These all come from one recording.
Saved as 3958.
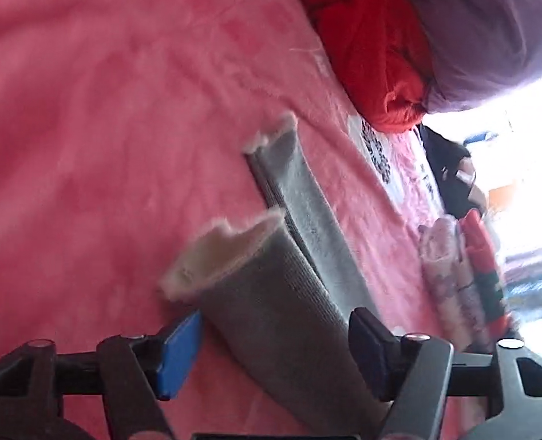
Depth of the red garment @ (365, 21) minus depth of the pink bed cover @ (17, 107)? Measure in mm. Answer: about 381 mm
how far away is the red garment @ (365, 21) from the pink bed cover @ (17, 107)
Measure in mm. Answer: about 503 mm
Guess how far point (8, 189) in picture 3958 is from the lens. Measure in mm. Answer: about 142 mm
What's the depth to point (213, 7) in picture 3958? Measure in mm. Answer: about 318 mm
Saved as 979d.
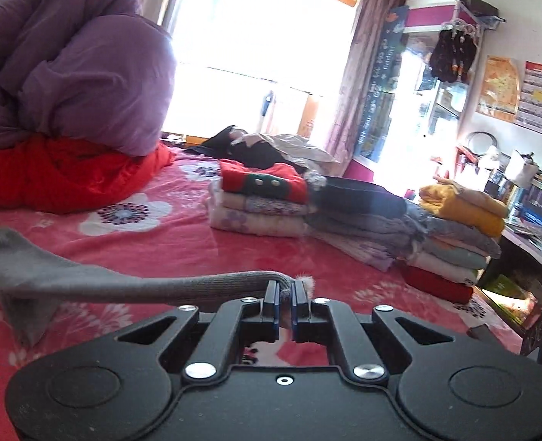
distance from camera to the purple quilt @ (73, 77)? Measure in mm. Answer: about 413 mm
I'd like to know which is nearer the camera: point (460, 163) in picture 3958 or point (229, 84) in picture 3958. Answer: point (229, 84) in picture 3958
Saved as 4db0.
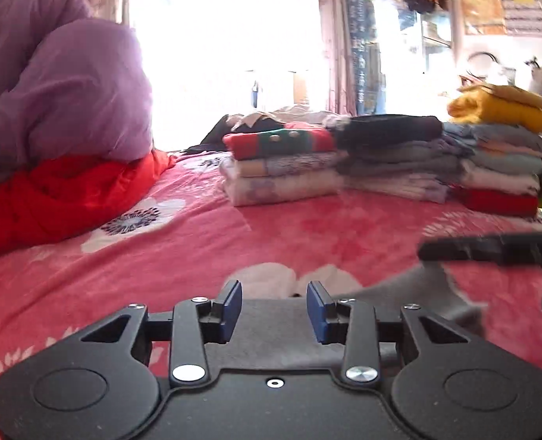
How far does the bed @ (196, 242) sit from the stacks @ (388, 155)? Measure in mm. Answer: about 372 mm
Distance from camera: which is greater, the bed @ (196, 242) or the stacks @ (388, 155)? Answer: the stacks
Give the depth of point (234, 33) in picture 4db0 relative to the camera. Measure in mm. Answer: about 2796 mm
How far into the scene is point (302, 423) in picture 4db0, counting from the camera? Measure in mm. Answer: about 46 mm
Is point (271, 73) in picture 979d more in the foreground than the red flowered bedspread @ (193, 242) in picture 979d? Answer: no
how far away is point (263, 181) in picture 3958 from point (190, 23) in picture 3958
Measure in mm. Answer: about 129 mm
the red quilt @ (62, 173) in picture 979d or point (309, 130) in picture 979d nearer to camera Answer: the red quilt @ (62, 173) in picture 979d
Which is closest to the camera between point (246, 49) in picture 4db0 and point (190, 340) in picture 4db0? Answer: point (190, 340) in picture 4db0
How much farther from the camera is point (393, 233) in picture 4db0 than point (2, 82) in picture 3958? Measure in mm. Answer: 249 mm
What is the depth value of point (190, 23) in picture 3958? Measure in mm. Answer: about 283 mm
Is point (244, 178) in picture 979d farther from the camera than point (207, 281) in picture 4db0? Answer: yes
